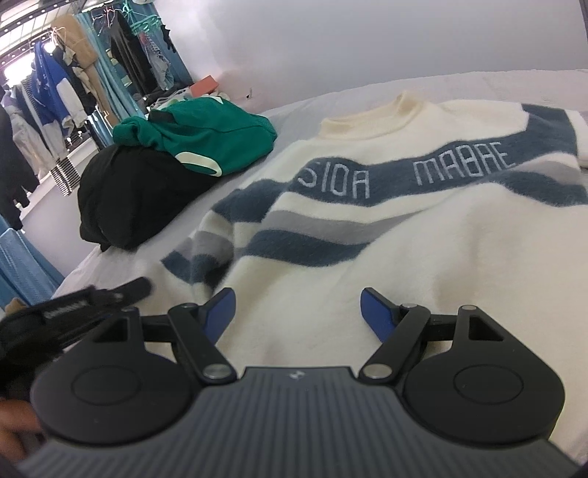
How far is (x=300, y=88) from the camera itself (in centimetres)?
174.8

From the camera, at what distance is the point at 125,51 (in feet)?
4.278

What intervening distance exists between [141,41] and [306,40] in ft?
3.945

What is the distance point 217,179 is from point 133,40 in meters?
1.721

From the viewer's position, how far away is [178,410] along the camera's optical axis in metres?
0.042

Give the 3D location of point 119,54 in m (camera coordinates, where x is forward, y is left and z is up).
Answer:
(1.332, 1.319, 1.272)

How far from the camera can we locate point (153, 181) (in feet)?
1.754

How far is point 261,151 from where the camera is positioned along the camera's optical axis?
0.641 meters

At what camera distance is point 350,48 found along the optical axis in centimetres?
138.6

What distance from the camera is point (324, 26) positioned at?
134.7 centimetres

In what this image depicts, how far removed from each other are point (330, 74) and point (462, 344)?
1.850 m

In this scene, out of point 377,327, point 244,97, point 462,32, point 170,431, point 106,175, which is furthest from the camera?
point 244,97

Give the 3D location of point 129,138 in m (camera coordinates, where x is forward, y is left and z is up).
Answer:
(0.519, 0.402, 0.216)

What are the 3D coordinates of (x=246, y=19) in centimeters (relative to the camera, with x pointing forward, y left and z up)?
(149.3, 39.3, 151.3)

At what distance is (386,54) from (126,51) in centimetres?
174.1

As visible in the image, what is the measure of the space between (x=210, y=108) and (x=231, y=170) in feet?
0.639

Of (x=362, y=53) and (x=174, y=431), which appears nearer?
(x=174, y=431)

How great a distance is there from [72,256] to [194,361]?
8.452 ft

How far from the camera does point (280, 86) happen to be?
5.915 feet

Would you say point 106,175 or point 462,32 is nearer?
point 106,175

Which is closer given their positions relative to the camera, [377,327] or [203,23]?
[377,327]

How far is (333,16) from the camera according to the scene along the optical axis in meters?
1.274

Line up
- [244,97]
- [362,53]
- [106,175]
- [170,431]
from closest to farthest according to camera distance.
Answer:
[170,431] → [106,175] → [362,53] → [244,97]
